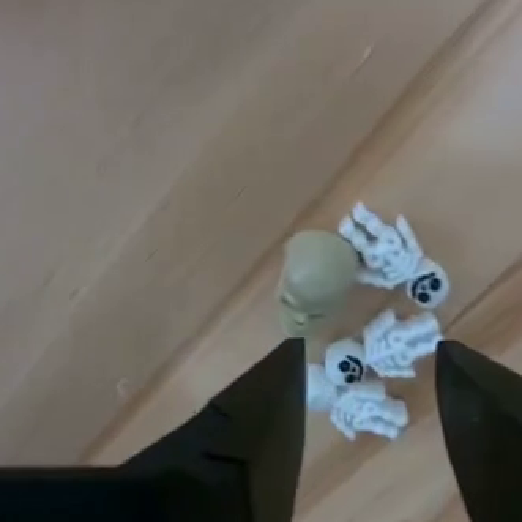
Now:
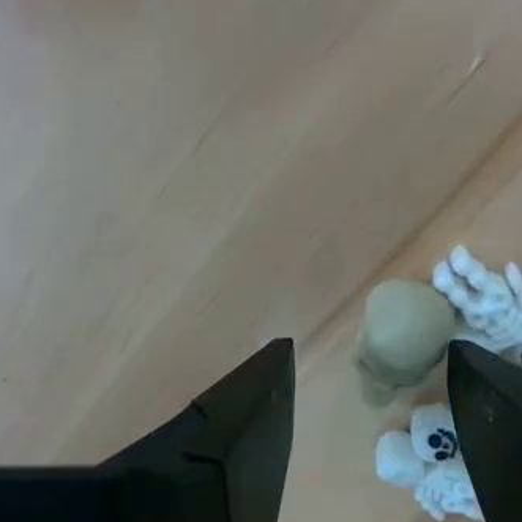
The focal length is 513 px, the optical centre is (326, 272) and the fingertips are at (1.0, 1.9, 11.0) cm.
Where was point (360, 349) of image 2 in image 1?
[282, 288]
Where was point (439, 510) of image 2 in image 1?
[351, 429]
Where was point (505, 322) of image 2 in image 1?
[396, 261]
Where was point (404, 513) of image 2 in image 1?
[324, 438]
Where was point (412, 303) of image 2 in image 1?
[323, 250]
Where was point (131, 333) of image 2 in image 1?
[77, 287]
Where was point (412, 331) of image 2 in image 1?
[324, 272]
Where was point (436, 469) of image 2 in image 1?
[347, 391]
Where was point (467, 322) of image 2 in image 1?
[367, 263]
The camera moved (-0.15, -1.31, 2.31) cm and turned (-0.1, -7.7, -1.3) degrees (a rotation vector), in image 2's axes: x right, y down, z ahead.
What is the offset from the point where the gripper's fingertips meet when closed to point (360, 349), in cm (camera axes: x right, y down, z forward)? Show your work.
Match in image 1: (282, 288)
Lens distortion: small
Corrected for the turn = (282, 288) rotated by (0.1, 7.7, 1.3) degrees = (351, 287)
Disparity in y = 287 − 349 = -62 px
Pixels from centre = 287 − 272 = 15 px
Depth = (focal length × move down − pixels from centre × move ahead) ÷ disparity = (513 × (-1.31) − 15 × 2.31) ÷ (-62) = (-672.03 − 34.65) ÷ (-62) = -706.68 ÷ (-62) = 11.4 cm
Right of the camera = (x − centre x) × depth ÷ focal length = (360 − 326) × 11.4 ÷ 513 = 0.8 cm
Down from the camera = (y − centre y) × depth ÷ focal length = (349 − 272) × 11.4 ÷ 513 = 1.7 cm
Offset = (right, down, depth) − fingertips = (0.8, 1.7, 11.4) − (1.0, 1.9, 11.0) = (-0.2, -0.2, 0.4) cm
Would closing now pinch that exact spot? yes
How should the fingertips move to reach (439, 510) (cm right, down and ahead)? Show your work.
Match in image 1: (351, 429)
Lens distortion: small
Corrected for the turn = (351, 429) rotated by (0.1, 7.7, 1.3) degrees = (417, 432)
Disparity in y = 432 − 510 = -78 px
Pixels from centre = 432 − 272 = 160 px
Depth = (focal length × move down − pixels from centre × move ahead) ÷ disparity = (513 × (-1.31) − 160 × 2.31) ÷ (-78) = (-672.03 − 369.6) ÷ (-78) = -1041.63 ÷ (-78) = 13.4 cm
Right of the camera = (x − centre x) × depth ÷ focal length = (439 − 326) × 13.4 ÷ 513 = 3.0 cm
Down from the camera = (y − centre y) × depth ÷ focal length = (510 − 272) × 13.4 ÷ 513 = 6.2 cm
Offset = (right, down, depth) − fingertips = (3.0, 6.2, 13.4) − (1.0, 1.9, 11.0) = (2.0, 4.3, 2.4) cm
Would closing now pinch that exact spot? no
